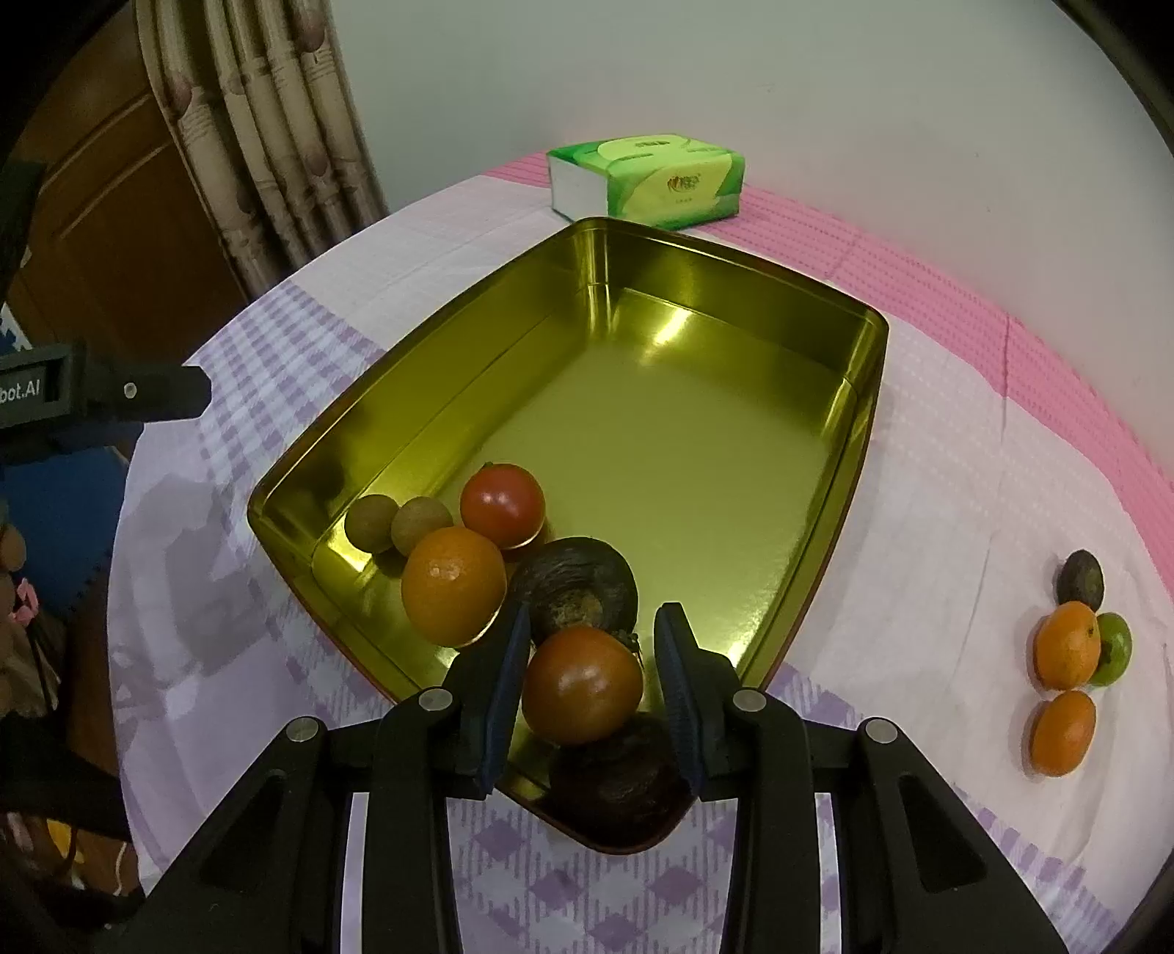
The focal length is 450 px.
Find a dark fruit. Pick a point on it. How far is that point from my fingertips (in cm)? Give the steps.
Where the fingertips would meet: at (592, 621), depth ≈ 12.9 cm
Dark fruit: at (577, 581), depth ≈ 13.4 cm
Ahead = object depth − fingertip depth = 13.4 − 12.9 = 0.5 cm
Right of the fingertips ≈ -0.5 cm
Down from the fingertips ≈ -1.1 cm
Distance = √(ahead² + right² + down²) = √(0.5² + (-0.5)² + (-1.1)²) = 1.3 cm
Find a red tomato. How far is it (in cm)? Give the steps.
Pixel: (503, 505)
Opposite edges: (468, 481), (541, 526)
Size in pixels = √((541 − 468)² + (526 − 481)²) = 86 px
Physical size ≈ 3.1 cm
Distance = focal length × physical size ÷ size in pixels = 450 × 3.1 ÷ 86 = 16.2 cm
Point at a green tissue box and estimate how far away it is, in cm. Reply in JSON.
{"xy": [650, 180], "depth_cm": 26.1}
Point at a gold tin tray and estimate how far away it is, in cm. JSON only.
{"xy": [682, 392], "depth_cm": 20.8}
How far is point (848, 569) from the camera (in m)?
0.158
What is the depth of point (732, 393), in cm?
20.6
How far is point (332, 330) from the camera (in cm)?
26.8
